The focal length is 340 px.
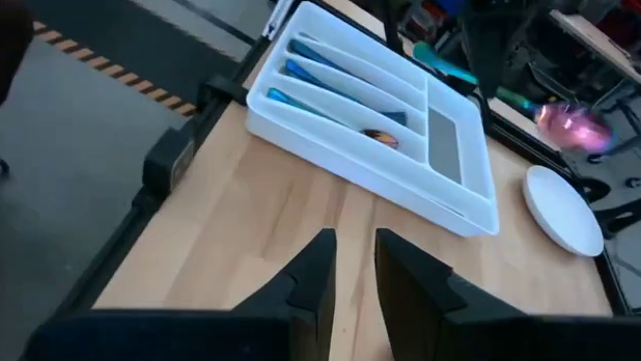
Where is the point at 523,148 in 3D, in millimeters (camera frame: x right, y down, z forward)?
(440, -68, 720)

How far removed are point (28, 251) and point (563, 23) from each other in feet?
11.465

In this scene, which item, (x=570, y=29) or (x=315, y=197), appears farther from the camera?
(x=570, y=29)

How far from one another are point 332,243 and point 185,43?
5.816ft

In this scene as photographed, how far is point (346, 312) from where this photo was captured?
1.154 ft

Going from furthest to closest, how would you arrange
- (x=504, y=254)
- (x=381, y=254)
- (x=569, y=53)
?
1. (x=569, y=53)
2. (x=504, y=254)
3. (x=381, y=254)

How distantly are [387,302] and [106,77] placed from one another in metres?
1.543

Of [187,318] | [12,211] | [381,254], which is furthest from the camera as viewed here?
[12,211]

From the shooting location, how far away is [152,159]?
0.951 feet

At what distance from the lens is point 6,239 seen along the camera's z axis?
0.898 m

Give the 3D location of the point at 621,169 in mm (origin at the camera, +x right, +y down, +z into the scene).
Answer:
(3092, -111, 3383)

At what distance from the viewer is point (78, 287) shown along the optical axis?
0.260 metres

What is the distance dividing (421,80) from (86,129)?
3.720ft

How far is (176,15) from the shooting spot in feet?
5.525

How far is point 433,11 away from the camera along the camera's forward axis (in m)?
2.549

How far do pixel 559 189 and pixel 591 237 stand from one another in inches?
4.20

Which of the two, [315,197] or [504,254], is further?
[504,254]

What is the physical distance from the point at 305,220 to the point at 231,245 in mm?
92

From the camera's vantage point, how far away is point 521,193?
25.33 inches

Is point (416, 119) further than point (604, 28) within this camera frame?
No

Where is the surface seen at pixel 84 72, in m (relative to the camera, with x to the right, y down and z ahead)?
(-0.900, -0.413, 1.273)

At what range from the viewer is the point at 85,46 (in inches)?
52.78

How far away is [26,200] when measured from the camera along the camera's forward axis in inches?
37.92
